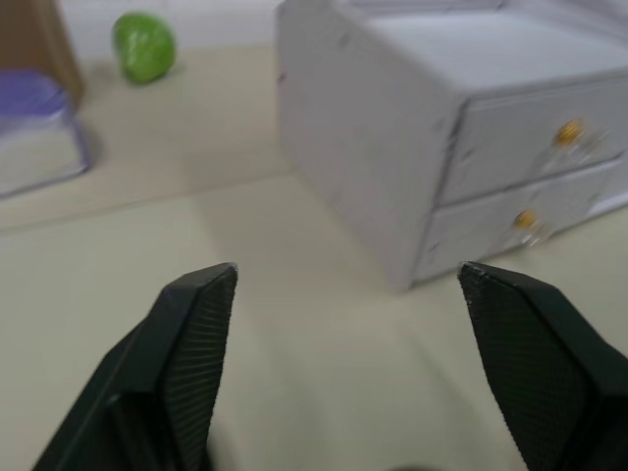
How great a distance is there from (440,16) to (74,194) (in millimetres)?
308

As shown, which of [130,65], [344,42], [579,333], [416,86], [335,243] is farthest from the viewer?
[130,65]

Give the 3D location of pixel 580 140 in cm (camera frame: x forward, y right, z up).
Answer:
(21.3, 14.8, 5.1)

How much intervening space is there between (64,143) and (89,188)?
40 mm

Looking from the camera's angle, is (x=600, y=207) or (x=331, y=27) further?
(x=600, y=207)

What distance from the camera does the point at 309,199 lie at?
308 mm

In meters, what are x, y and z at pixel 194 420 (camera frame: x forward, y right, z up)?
(0.068, -0.021, -0.033)

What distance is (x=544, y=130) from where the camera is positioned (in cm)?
19.4

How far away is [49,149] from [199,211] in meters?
0.129

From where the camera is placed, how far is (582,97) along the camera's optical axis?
19.2 cm

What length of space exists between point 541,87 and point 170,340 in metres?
0.189

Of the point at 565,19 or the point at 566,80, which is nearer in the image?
the point at 566,80

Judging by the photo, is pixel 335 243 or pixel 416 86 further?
pixel 335 243

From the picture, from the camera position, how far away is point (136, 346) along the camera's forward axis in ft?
0.202

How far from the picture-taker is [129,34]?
435 mm

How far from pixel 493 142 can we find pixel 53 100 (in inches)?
13.31

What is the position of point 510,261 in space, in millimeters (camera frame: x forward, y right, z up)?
(249, 126, -19)

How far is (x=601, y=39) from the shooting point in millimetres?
220

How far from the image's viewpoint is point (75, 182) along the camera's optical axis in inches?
12.91

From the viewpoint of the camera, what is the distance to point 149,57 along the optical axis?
0.446 m

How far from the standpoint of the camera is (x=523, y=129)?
0.186m

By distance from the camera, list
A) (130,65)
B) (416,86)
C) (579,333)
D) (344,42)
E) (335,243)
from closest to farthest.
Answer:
(579,333), (416,86), (344,42), (335,243), (130,65)

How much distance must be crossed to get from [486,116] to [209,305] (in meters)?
0.149
